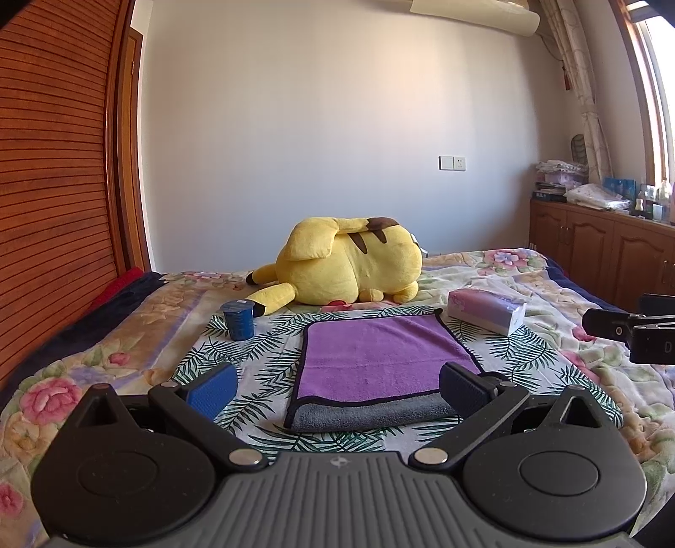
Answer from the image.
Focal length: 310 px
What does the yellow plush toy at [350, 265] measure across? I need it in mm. 223 millimetres.
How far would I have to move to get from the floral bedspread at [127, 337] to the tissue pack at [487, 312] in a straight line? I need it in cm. 76.4 centimetres.
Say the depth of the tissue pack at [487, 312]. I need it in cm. 57.9 centimetres.
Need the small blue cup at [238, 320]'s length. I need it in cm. 8.1 centimetres.
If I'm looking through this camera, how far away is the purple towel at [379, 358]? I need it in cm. 50.6 centimetres.
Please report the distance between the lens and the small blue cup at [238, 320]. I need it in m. 0.578 metres.
